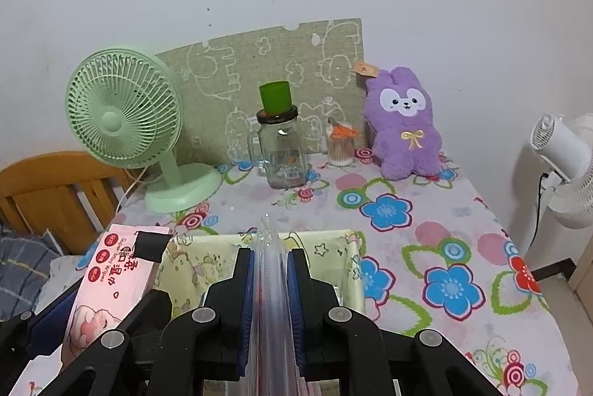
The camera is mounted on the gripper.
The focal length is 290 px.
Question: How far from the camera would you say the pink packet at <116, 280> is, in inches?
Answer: 4.7 inches

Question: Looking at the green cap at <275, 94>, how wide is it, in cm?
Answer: 4.9 centimetres

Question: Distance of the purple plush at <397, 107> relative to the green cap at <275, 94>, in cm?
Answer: 22.2 centimetres

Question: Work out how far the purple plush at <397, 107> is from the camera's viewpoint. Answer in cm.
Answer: 48.5 centimetres

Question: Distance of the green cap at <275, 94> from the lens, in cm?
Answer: 47.0 centimetres

